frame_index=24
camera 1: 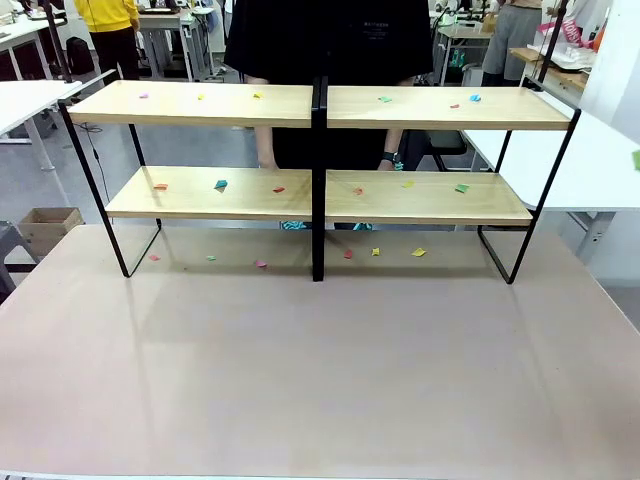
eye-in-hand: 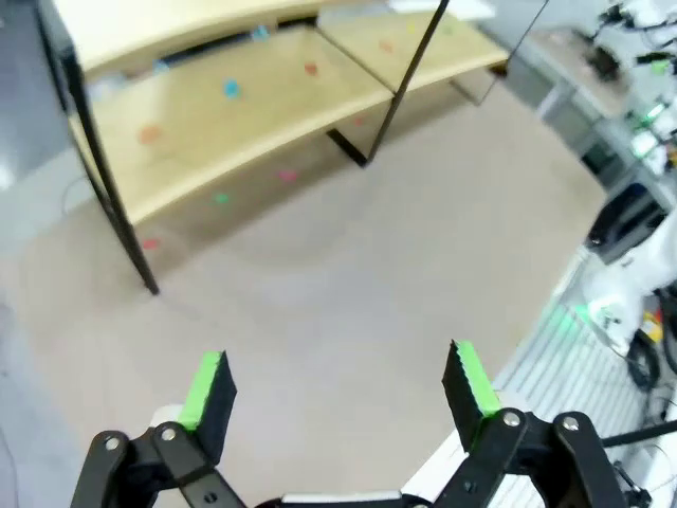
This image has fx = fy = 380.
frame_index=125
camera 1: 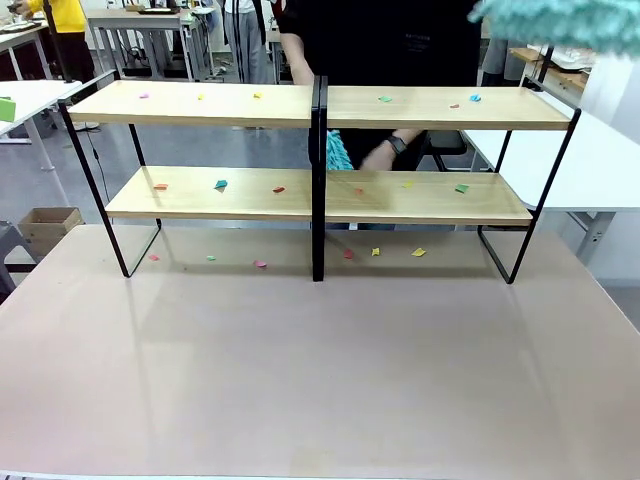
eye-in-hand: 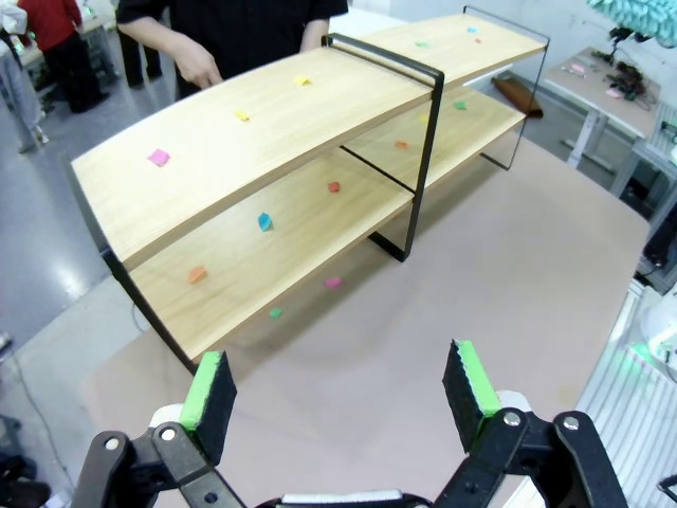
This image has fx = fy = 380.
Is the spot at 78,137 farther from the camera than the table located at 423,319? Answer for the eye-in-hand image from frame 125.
Yep
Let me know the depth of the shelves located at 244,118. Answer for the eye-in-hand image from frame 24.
~42.5 cm
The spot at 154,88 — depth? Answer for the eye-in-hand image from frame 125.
~280.7 cm
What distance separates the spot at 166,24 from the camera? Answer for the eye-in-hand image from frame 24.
~20.7 cm
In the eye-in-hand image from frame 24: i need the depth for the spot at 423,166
~69.0 cm
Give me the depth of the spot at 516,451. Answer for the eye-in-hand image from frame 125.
~8.3 cm
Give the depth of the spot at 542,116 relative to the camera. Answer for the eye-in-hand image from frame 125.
~260.7 cm
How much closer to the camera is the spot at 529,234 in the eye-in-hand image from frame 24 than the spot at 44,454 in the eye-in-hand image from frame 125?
39.0 cm
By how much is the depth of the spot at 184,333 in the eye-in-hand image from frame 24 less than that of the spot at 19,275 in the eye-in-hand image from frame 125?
116.7 cm
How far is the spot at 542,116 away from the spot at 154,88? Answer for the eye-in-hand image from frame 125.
~321.4 cm
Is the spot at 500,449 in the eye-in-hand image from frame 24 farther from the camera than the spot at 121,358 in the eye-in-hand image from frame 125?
Nope
